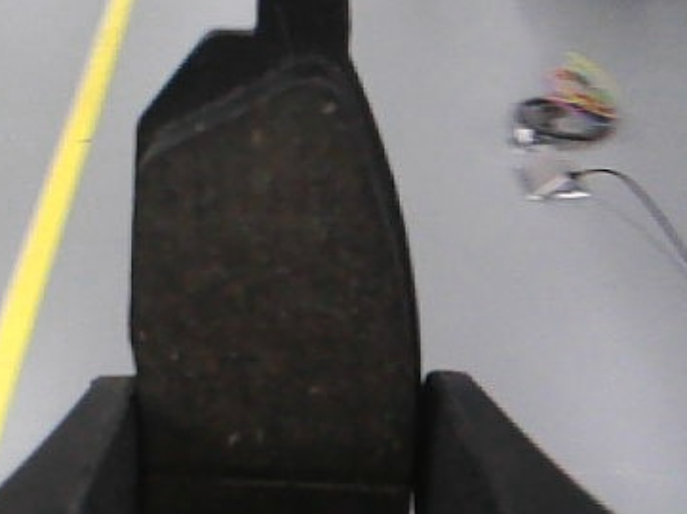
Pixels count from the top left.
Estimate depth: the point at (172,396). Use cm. 11.7 cm.
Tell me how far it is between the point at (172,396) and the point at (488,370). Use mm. 1395 mm.
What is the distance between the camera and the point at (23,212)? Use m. 1.728 m.
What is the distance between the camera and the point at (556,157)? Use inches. 75.3 in.
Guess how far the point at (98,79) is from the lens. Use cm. 209.5 cm.
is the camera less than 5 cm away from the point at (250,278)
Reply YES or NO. NO.
